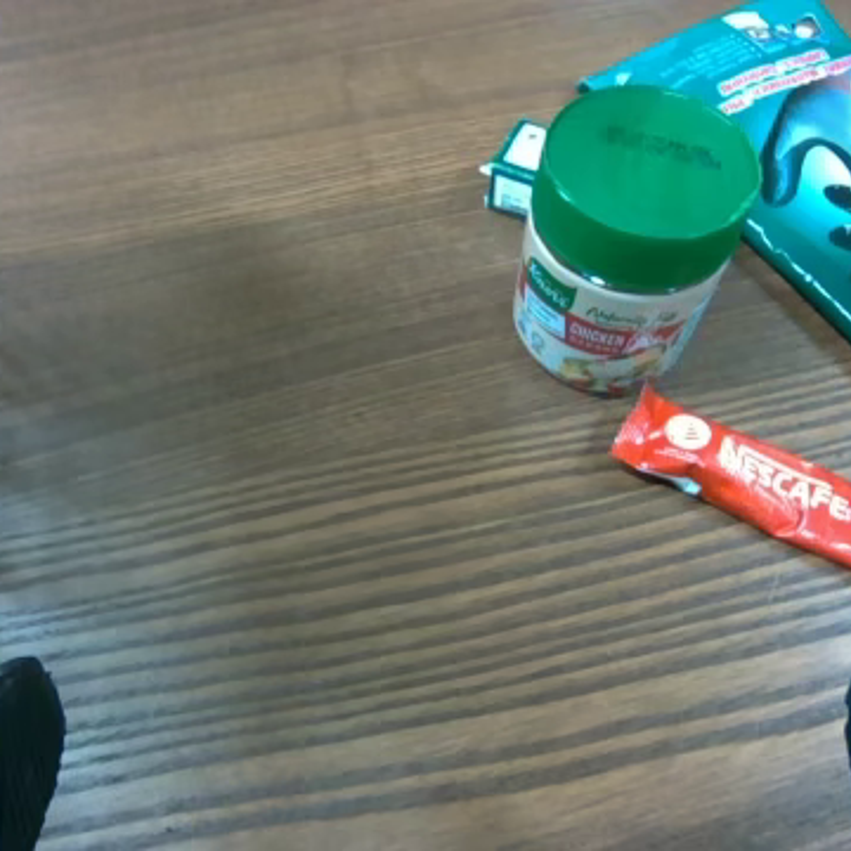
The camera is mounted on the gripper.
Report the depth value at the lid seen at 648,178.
About 22.3cm.

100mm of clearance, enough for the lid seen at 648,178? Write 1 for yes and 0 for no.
1

